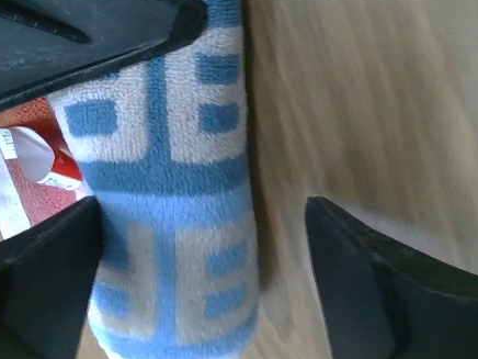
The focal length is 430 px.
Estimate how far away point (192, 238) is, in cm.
14.0
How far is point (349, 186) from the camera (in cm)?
15.3
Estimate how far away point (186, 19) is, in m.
0.124
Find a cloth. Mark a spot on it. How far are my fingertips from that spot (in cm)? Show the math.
Where the fingertips would meet: pixel (205, 203), depth ≈ 14.9 cm
Cloth: pixel (155, 133), depth ≈ 13.3 cm
Forward = object depth − fingertip depth = 13.3 − 14.9 = -1.6 cm
Right of the fingertips ≈ -1.5 cm
Down from the fingertips ≈ -2.3 cm
Total distance = √(forward² + right² + down²) = √((-1.6)² + (-1.5)² + (-2.3)²) = 3.2 cm
